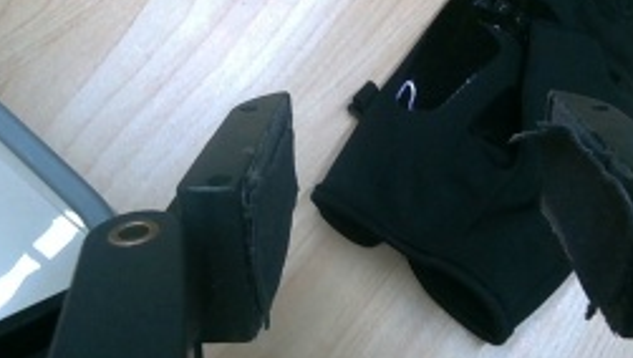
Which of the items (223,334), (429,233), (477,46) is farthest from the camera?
(477,46)

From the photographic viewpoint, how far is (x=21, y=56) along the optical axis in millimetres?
206

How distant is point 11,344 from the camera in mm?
73

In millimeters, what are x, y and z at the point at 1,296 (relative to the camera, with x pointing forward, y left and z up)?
(176, 93, -34)

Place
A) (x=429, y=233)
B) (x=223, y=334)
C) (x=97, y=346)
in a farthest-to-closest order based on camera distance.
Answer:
(x=429, y=233), (x=223, y=334), (x=97, y=346)

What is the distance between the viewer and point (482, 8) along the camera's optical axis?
0.671ft

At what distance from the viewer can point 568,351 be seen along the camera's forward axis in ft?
0.59

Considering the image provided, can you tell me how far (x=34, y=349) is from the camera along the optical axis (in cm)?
7.5

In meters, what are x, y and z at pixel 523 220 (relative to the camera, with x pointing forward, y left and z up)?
(0.173, -0.068, -0.014)

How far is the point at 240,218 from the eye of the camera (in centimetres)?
8.0

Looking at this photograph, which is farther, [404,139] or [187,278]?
[404,139]

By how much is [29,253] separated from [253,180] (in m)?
0.12

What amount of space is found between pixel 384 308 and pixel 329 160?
55 mm

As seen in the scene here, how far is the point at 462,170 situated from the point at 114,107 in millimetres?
124

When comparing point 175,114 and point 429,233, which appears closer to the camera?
point 429,233

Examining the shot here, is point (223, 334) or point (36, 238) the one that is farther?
point (36, 238)

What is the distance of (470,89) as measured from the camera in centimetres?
19.1

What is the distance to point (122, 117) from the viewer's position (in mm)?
200

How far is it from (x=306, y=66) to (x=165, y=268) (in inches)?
5.95

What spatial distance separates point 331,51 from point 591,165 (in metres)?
0.14

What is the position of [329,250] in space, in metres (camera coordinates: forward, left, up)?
(0.188, -0.005, -0.024)

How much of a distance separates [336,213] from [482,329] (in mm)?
61

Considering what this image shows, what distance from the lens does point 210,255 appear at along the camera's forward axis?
82 millimetres
